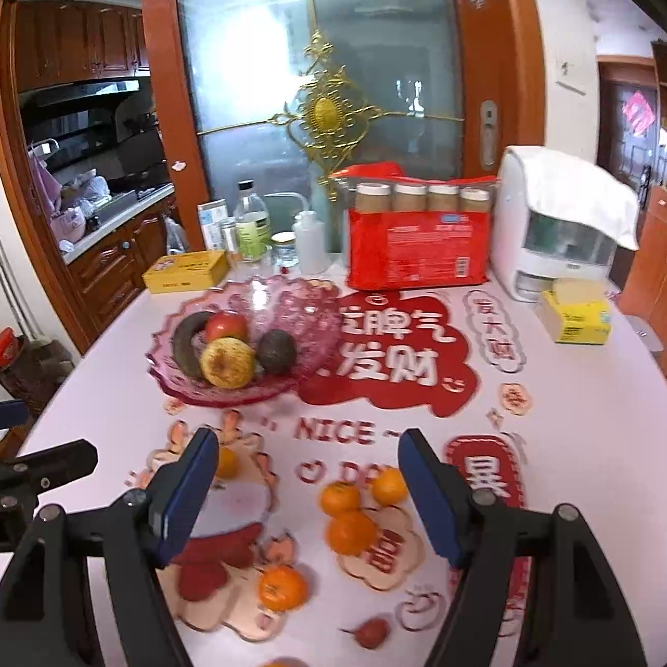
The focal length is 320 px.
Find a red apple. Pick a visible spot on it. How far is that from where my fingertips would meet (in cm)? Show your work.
Where the fingertips would meet: pixel (310, 436), depth ≈ 12.9 cm
Red apple: pixel (224, 325), depth ≈ 43.8 cm
Forward = object depth - fingertip depth = 43.8 - 12.9 = 30.9 cm
Right of the fingertips ≈ -11.9 cm
Down from the fingertips ≈ -7.0 cm
Distance = √(forward² + right² + down²) = √(30.9² + (-11.9)² + (-7.0)²) = 33.8 cm
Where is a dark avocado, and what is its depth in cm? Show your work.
Location: (276, 350)
Opposite edges: (276, 329), (276, 374)
Size in the image = 374 - 329 = 45 px
Actual size ≈ 6.0 cm
Distance = focal length × actual size / size in the image = 320 × 6.0 / 45 = 42.7 cm
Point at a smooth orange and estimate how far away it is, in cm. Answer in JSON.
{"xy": [351, 531], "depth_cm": 24.1}
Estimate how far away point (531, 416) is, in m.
0.337
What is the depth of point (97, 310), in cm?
126.9
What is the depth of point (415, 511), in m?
0.279
